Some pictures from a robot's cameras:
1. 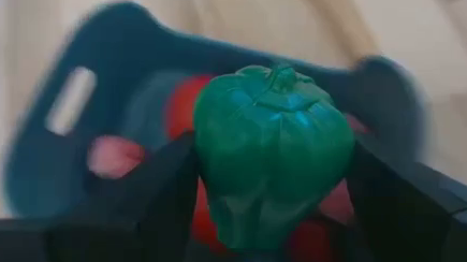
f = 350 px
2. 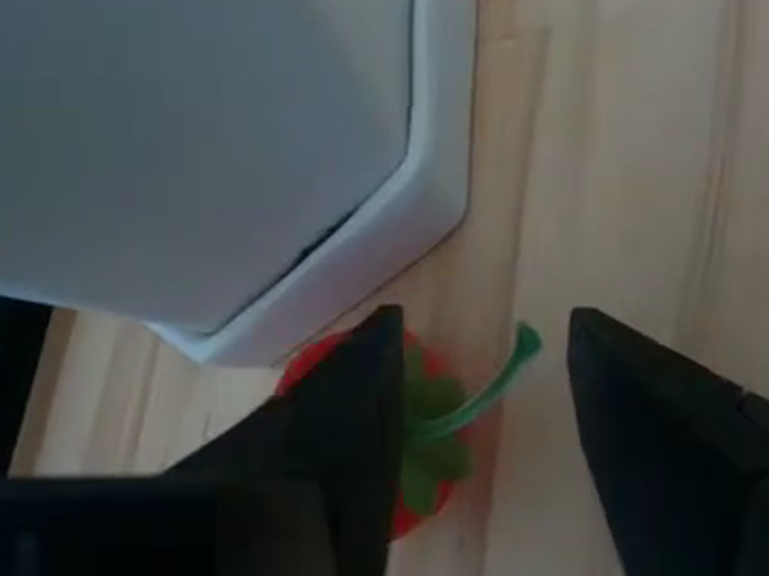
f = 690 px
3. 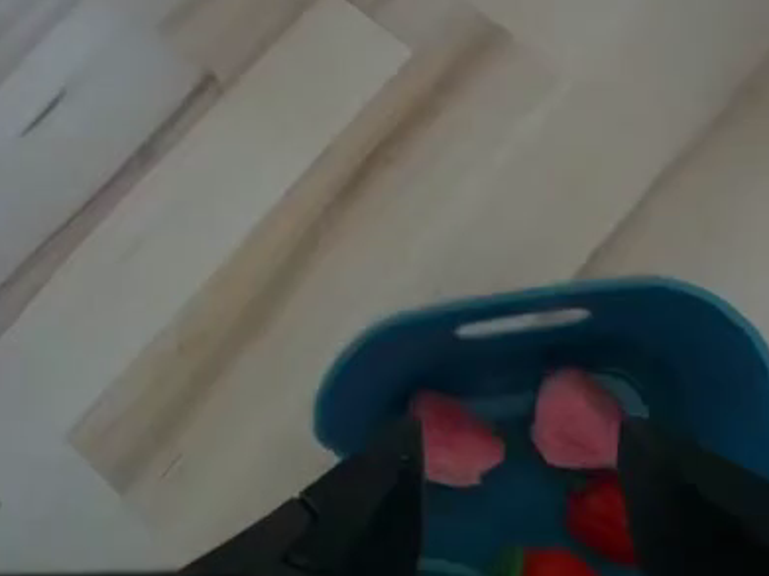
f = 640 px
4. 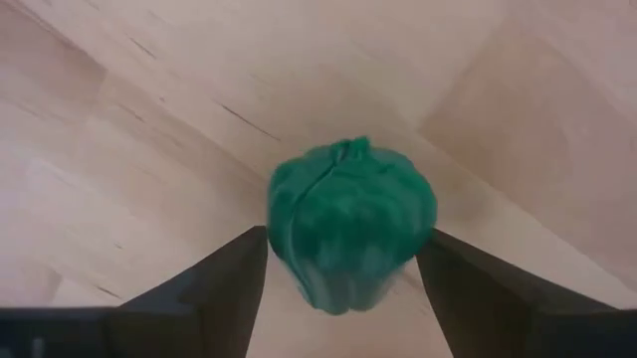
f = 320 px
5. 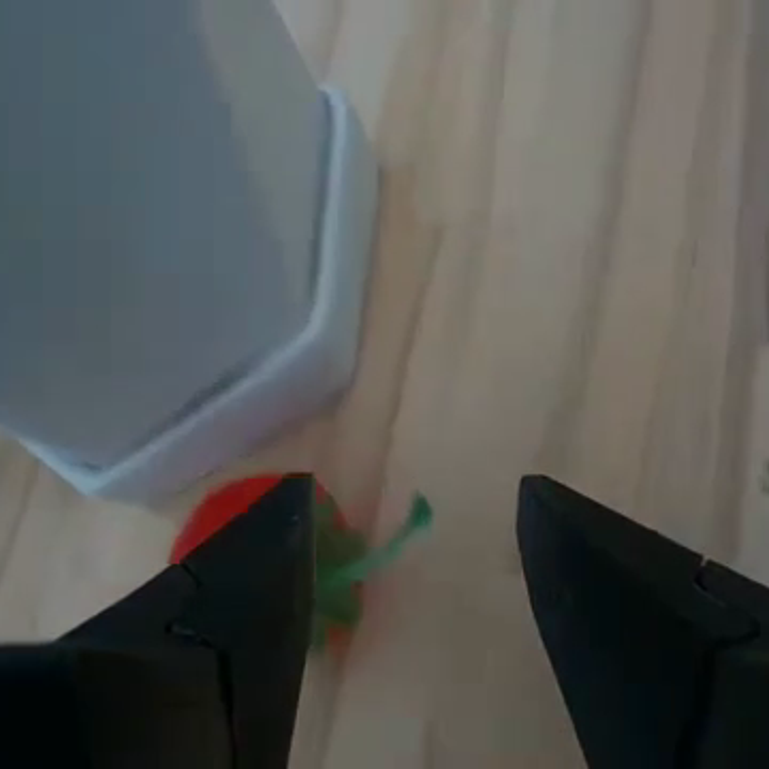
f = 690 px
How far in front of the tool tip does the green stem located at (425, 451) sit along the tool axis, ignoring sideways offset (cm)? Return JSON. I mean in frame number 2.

{"value_cm": 1.1}

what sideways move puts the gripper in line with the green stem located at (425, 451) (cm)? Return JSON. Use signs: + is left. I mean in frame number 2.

{"left_cm": 1.0}

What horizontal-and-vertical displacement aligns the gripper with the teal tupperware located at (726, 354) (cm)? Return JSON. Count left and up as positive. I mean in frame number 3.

{"left_cm": -5.1, "up_cm": 0.1}

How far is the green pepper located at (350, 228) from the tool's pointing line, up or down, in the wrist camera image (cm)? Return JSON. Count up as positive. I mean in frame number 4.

{"up_cm": 1.4}

